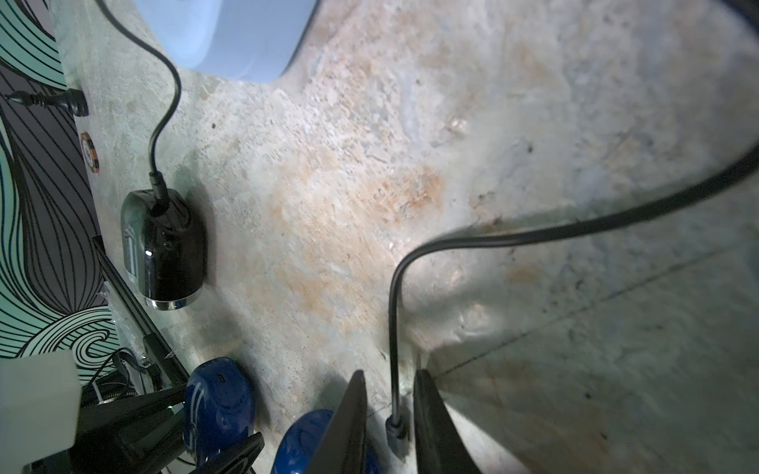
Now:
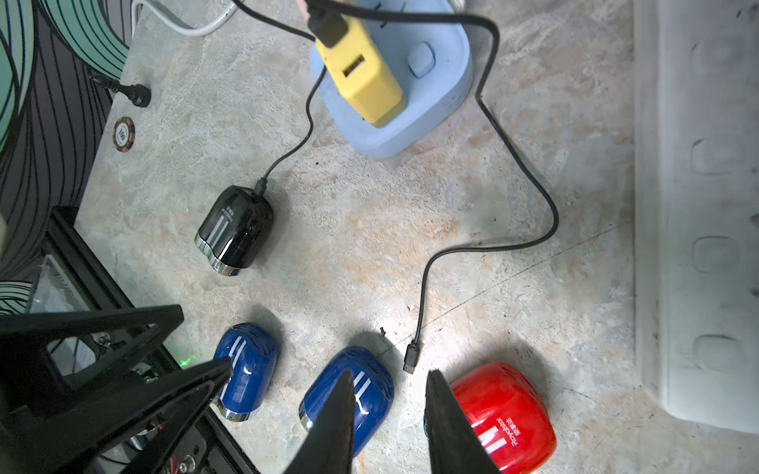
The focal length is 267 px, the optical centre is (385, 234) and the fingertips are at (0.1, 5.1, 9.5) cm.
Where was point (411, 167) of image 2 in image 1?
[326, 77]
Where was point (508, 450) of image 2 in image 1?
out of view
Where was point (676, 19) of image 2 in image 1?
out of view
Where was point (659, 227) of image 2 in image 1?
out of view
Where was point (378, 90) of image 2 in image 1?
out of view
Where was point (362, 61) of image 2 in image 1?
out of view
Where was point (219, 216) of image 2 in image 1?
[127, 239]
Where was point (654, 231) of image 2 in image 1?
out of view
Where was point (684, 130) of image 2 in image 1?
out of view
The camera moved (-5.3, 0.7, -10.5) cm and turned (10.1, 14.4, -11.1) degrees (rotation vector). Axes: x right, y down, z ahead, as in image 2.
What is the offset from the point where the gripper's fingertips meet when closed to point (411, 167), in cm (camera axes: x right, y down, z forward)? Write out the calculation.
In image 1: (326, 77)
Lens distortion: small
Corrected for the turn = (326, 77) rotated by (-10.1, -14.4, 11.1) degrees = (287, 112)
Shift in x = 287 - 411 = -124 px
Pixels from centre = 287 - 385 = -98 px
Depth = (focal length * move right - pixels from centre * move ahead) / shift = (267 * (-5.3) - (-98) * (-10.5)) / (-124) = (-1415.1 - 1029) / (-124) = -2444.1 / (-124) = 19.7 cm
Right of the camera ~ 1.9 cm
Down from the camera ~ -4.6 cm
From the fingertips = (right, down, depth) - fingertips = (1.9, -4.6, 19.7) - (0.1, 5.1, 9.5) = (1.8, -9.7, 10.2) cm
Is that point where the fingertips would close? no
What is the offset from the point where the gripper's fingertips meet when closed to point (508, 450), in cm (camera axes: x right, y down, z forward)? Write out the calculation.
In image 1: out of view, so can't triangulate
Depth by eye ~ 14.6 cm
Right of the camera ~ 6.7 cm
Down from the camera ~ 11.0 cm
From the fingertips = (right, down, depth) - fingertips = (6.7, 11.0, 14.6) - (0.1, 5.1, 9.5) = (6.6, 5.9, 5.1) cm
Is that point where the fingertips would close? no
